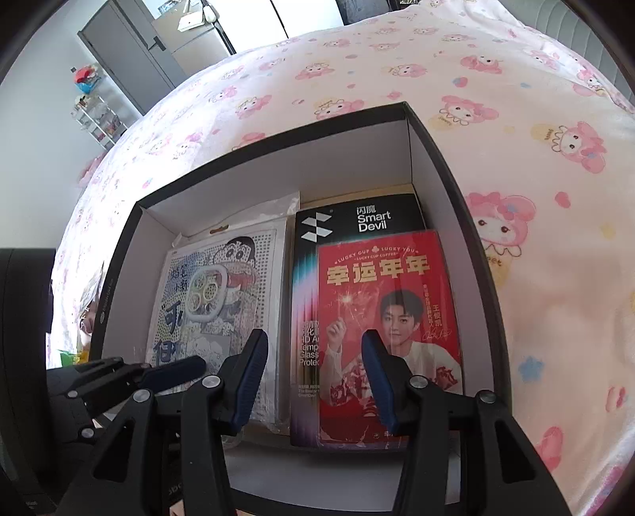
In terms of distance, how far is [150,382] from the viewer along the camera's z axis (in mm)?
117

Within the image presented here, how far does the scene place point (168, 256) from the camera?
0.857 feet

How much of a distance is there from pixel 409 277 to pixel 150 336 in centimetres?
26.1

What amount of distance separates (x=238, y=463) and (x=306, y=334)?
148 millimetres

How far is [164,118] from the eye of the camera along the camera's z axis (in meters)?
0.634

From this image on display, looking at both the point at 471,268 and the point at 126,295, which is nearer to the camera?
the point at 471,268

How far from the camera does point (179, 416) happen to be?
0.059 meters

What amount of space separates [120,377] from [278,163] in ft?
0.666

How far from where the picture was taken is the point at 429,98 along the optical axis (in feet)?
0.931

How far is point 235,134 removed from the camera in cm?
39.2

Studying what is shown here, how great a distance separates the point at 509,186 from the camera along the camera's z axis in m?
0.172

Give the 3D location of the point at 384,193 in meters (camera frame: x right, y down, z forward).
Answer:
(0.063, -0.061, 0.220)

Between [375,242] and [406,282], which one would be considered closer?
[406,282]

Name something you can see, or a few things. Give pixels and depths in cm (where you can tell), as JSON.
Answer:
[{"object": "black Smart Devil carton", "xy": [357, 218], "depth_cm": 19.0}, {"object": "pink cartoon bedsheet", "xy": [516, 118]}, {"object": "red card", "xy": [380, 301], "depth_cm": 15.4}, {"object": "cabinet", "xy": [131, 51]}]

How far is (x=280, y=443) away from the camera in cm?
15.6

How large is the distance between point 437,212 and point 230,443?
252 mm

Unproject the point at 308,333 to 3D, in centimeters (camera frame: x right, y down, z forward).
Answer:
(-0.6, 5.1, 15.9)

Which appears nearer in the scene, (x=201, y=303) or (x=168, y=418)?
(x=168, y=418)
